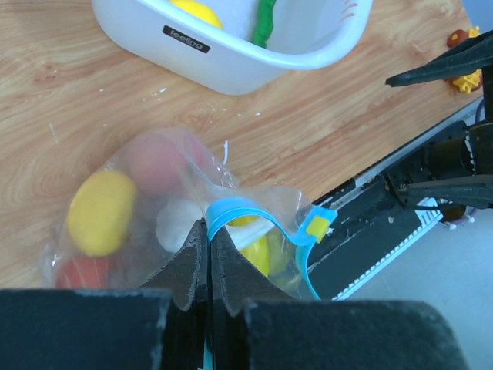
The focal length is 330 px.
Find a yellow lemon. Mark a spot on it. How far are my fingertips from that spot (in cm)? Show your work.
Where the fingertips would meet: pixel (210, 227), depth ≈ 14.9 cm
Yellow lemon: pixel (99, 215), depth ≈ 30.4 cm
Forward = object depth - fingertip depth = 30.4 - 14.9 = 15.5 cm
Right of the fingertips ≈ -10.2 cm
Down from the fingertips ≈ 0.7 cm
Distance = √(forward² + right² + down²) = √(15.5² + (-10.2)² + 0.7²) = 18.6 cm
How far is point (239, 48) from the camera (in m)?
0.271
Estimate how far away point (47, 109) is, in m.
0.351
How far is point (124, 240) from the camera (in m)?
0.314
